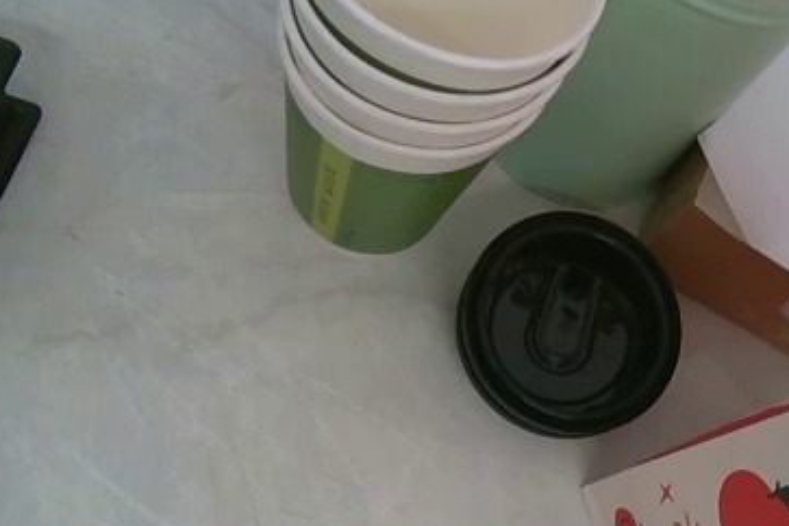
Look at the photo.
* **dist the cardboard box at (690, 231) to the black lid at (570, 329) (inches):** 2.6
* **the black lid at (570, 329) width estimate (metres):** 0.091
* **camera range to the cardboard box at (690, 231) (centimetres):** 35.8
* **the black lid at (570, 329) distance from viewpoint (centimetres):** 35.4
